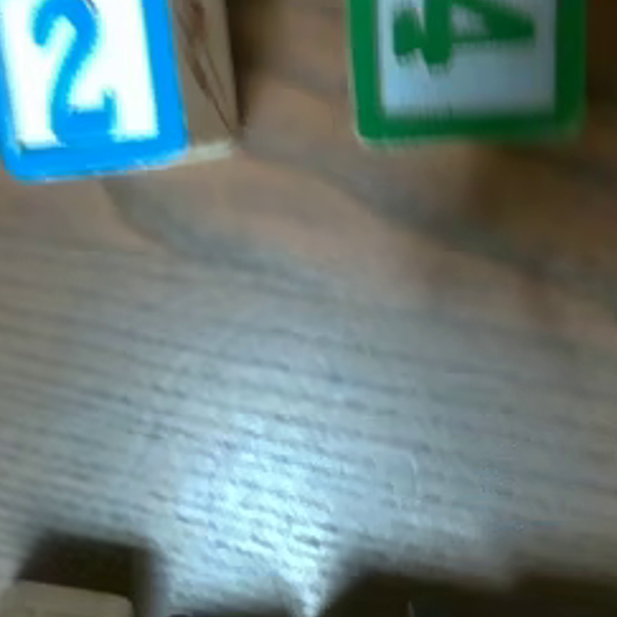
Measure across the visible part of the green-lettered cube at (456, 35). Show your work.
Actual size ≈ 3.0 cm
Edge pixels: (349, 35), (585, 35)
Size in the image = 585 − 349 = 236 px
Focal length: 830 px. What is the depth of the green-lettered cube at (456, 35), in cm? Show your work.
Depth = focal length × actual size / size in the image = 830 × 3.0 / 236 = 10.6 cm
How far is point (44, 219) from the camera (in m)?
0.160
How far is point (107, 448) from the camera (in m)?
0.172
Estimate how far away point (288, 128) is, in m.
0.145
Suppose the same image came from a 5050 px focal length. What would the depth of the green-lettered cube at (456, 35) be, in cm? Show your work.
Depth = focal length × actual size / size in the image = 5050 × 3.0 / 236 = 64.2 cm
